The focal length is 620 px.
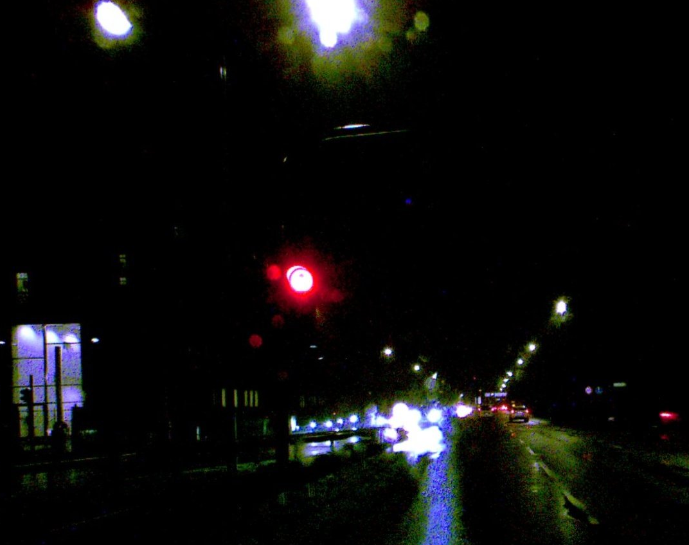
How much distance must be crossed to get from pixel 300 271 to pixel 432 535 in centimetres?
420

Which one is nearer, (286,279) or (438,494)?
(286,279)

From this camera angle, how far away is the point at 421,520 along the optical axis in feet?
27.1

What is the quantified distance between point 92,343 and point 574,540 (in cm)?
4544

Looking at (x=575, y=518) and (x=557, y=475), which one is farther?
(x=557, y=475)

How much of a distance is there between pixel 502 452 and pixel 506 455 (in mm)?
1482

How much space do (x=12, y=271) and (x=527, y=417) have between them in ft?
139

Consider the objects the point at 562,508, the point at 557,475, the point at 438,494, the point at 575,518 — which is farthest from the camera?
the point at 557,475

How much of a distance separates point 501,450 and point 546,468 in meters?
6.19

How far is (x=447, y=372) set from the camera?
41518mm

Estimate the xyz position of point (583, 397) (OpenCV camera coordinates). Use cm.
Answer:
(1974, 986, 4885)

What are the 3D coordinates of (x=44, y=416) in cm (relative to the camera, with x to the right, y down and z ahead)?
(-1630, 808, 3823)

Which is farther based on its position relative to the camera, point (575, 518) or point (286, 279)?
point (286, 279)

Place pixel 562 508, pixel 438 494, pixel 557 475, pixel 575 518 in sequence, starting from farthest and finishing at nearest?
pixel 557 475
pixel 438 494
pixel 562 508
pixel 575 518

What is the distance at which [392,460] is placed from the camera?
15077mm

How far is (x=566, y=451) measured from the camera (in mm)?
18677

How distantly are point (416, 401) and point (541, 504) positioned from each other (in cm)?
3274

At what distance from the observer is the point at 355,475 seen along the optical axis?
1188cm

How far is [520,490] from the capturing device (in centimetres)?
1052

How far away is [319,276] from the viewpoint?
9.27m

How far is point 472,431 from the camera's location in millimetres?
40248

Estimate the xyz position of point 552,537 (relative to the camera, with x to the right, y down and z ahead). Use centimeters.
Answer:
(234, 295, 650)

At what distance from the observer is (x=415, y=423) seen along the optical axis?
160 feet
